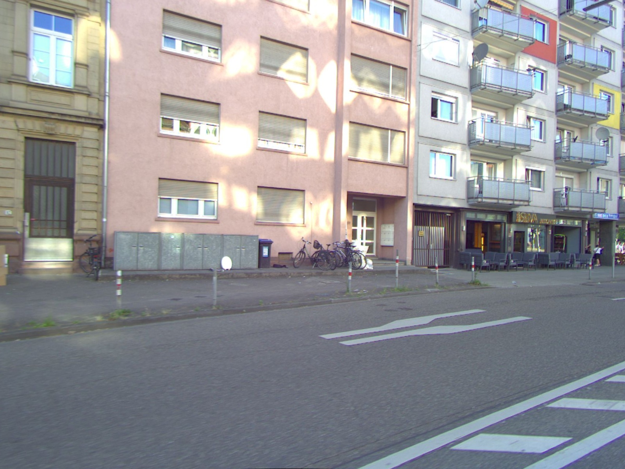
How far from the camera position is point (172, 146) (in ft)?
44.4

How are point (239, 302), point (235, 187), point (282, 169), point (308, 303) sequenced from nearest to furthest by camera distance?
1. point (239, 302)
2. point (308, 303)
3. point (235, 187)
4. point (282, 169)

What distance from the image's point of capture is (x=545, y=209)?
24350mm

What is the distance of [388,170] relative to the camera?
59.0ft

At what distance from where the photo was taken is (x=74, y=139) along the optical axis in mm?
11923

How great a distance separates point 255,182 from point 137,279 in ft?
19.8

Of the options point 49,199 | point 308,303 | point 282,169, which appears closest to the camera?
point 308,303

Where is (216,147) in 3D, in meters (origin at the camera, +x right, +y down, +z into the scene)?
(-3.65, -3.15, 14.37)

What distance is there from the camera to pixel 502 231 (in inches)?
900

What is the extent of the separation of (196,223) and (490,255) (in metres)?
15.6

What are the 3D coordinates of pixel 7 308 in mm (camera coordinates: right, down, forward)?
(-5658, 1329, 6811)

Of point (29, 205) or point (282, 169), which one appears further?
point (282, 169)

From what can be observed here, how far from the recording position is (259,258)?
47.6 ft

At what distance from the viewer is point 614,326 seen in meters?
7.53

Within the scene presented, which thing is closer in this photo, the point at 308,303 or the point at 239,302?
the point at 239,302

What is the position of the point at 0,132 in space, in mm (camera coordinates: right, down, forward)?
(-9212, -2898, 10879)

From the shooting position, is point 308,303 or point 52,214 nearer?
point 308,303

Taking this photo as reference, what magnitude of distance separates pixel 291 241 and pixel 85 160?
800 centimetres

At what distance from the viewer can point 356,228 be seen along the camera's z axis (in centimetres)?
1968

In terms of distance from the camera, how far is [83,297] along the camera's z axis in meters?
8.20

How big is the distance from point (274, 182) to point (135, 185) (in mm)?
5254

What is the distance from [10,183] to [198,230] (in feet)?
18.6

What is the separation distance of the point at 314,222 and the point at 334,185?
184 centimetres
